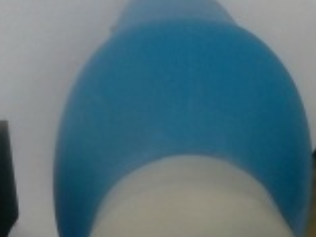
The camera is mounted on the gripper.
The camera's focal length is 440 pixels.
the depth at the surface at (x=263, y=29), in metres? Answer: 0.242 m.
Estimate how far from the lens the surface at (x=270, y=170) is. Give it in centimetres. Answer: 7.7 cm.
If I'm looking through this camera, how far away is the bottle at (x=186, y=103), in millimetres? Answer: 76 mm.
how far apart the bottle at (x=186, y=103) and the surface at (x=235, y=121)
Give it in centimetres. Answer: 0.9 cm.
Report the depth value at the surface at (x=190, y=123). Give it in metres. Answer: 0.074 m.
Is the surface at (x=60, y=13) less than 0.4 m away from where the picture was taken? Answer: Yep.
